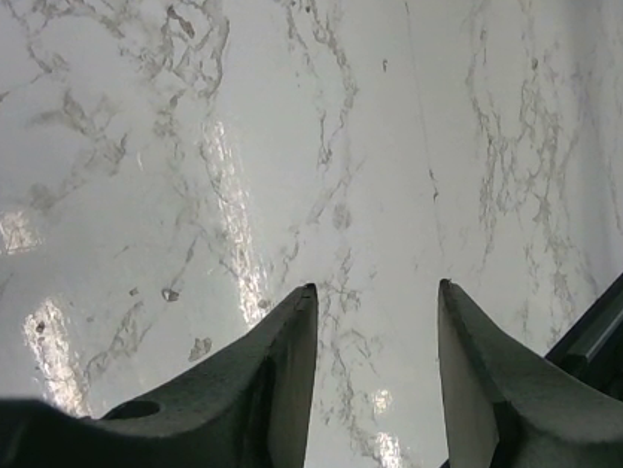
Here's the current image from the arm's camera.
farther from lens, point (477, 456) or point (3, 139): Point (3, 139)
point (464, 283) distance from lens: 36.1 cm
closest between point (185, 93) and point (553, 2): Point (185, 93)
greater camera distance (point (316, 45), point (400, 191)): Point (400, 191)
